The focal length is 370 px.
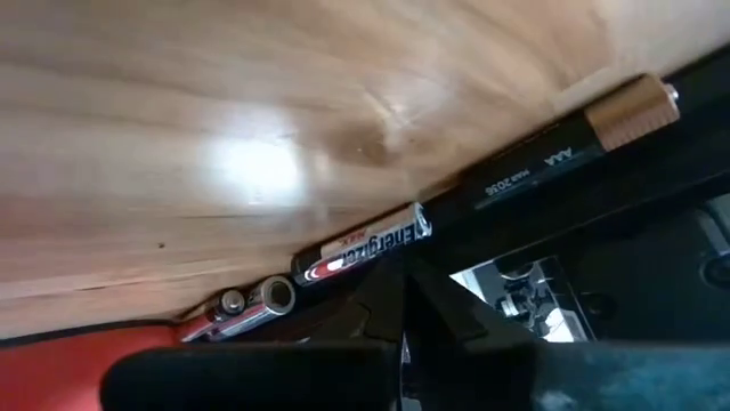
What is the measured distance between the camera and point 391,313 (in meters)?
0.07

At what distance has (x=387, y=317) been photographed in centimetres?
6.6

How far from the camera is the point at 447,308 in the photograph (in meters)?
0.07

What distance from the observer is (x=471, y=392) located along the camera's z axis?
0.06 m

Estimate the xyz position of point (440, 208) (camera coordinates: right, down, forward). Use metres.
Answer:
(0.019, 0.000, 0.101)

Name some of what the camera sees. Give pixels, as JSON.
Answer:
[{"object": "table", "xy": [228, 137]}]

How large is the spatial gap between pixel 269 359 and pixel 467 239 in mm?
82

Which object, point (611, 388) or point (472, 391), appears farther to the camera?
point (472, 391)

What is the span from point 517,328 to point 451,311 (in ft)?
0.04

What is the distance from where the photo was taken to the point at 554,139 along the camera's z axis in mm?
82

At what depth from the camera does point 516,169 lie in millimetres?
88

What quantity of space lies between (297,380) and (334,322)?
32 mm

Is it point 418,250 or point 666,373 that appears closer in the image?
point 666,373

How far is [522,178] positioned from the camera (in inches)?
3.45

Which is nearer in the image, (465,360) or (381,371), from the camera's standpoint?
(381,371)

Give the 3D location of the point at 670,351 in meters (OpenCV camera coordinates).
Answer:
(0.028, 0.013, 0.034)

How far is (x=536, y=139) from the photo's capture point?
0.280 ft
